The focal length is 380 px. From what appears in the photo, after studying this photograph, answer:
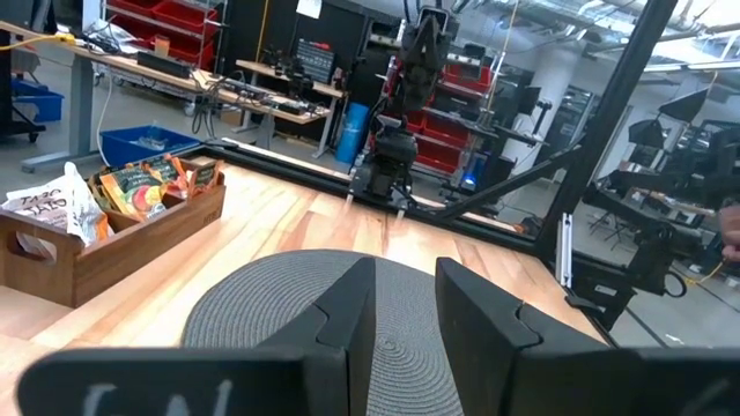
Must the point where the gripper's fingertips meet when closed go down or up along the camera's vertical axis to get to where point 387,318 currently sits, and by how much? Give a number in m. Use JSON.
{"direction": "down", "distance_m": 0.101}

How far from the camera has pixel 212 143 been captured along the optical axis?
2.529ft

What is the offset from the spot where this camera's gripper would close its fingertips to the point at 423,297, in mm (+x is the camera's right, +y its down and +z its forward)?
(55, 93, 375)

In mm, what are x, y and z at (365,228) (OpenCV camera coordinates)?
(-12, 29, 651)

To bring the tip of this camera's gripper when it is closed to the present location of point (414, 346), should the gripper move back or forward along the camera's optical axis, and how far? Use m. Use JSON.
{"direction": "forward", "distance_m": 0.279}

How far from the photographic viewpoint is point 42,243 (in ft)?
0.967

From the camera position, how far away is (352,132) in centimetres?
454.2

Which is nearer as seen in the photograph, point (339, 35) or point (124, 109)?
point (124, 109)

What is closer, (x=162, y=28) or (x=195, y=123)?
(x=195, y=123)

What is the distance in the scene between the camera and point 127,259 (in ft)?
1.145

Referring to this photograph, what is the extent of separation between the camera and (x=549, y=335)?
61 millimetres

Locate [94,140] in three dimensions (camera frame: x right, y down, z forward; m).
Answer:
(-1.999, -0.509, 2.654)

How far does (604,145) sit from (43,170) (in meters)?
2.871

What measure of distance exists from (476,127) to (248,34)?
2925 millimetres

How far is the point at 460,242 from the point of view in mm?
734

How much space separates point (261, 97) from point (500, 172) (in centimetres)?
292.0

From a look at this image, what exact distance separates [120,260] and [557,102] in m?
5.012

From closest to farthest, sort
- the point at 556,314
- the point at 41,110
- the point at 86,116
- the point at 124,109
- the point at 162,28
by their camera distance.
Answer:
the point at 556,314, the point at 86,116, the point at 41,110, the point at 124,109, the point at 162,28

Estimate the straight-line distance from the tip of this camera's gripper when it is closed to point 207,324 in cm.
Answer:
28.2

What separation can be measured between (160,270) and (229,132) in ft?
11.875

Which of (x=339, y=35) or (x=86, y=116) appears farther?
(x=339, y=35)

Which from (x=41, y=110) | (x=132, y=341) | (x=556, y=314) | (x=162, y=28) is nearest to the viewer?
(x=132, y=341)

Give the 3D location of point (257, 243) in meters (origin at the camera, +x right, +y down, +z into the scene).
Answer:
(-0.153, 0.042, 0.493)

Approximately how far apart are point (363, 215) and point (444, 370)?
377 millimetres

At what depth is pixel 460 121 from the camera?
4278mm

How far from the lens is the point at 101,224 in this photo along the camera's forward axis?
343mm

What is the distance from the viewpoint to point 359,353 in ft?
0.235
